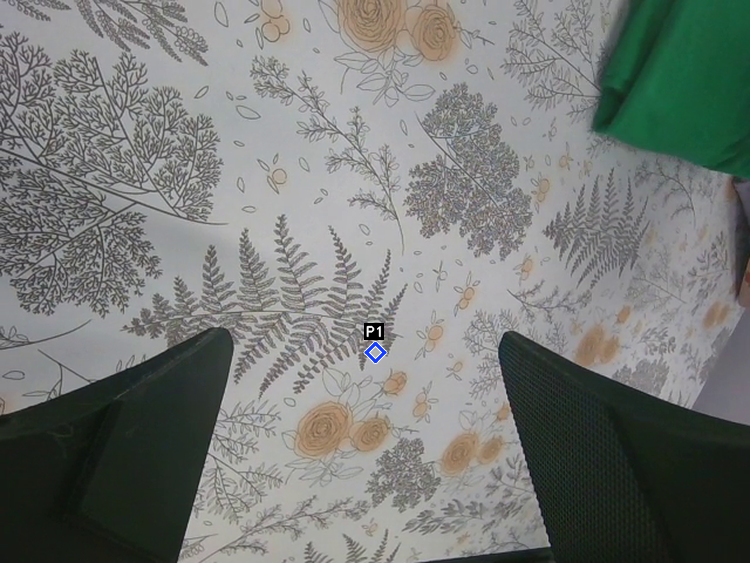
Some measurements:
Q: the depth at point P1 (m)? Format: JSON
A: {"value_m": 0.292}
